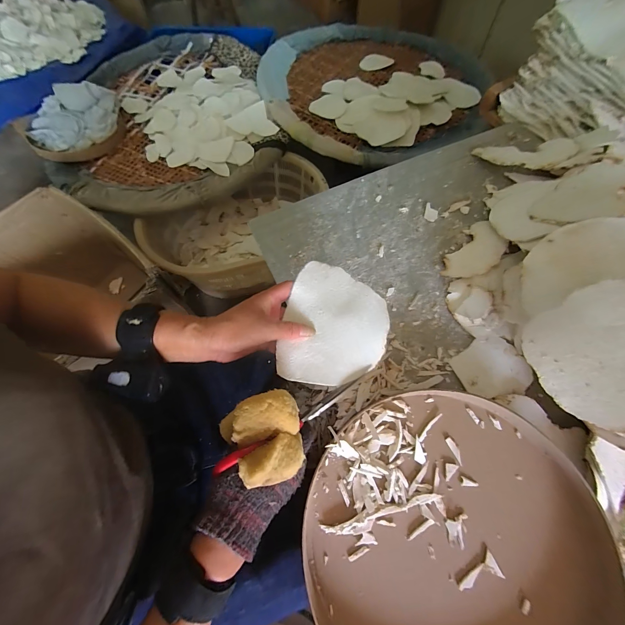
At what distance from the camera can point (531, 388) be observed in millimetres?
376

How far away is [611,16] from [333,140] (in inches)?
25.05

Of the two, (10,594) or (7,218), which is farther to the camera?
(7,218)

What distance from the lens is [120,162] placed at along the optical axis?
1.00 meters

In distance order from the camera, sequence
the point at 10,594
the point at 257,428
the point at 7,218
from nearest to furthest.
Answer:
the point at 10,594 < the point at 257,428 < the point at 7,218

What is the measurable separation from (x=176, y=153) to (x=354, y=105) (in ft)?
2.06

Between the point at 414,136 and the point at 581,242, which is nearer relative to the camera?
the point at 581,242

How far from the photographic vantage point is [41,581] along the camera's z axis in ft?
0.50

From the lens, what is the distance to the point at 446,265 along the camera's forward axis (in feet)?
1.46

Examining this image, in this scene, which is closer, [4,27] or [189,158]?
[189,158]

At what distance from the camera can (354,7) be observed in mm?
1643

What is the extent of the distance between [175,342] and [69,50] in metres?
1.96

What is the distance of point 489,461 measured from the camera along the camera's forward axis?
33.7cm

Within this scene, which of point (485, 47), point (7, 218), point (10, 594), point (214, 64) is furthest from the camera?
point (485, 47)

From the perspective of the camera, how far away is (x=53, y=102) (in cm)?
104.7

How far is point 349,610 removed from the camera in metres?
0.31

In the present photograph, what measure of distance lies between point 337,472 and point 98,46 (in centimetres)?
209.7

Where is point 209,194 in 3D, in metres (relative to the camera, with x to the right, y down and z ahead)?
(-0.309, -0.356, 0.858)

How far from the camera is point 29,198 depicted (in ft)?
2.72

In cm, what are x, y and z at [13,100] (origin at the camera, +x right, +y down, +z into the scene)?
(-127.3, -90.1, 121.1)

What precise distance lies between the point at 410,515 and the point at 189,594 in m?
0.24

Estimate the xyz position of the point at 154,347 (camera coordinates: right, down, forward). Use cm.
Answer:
(-16.2, 3.6, 29.2)

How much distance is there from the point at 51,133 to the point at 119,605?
1.40m
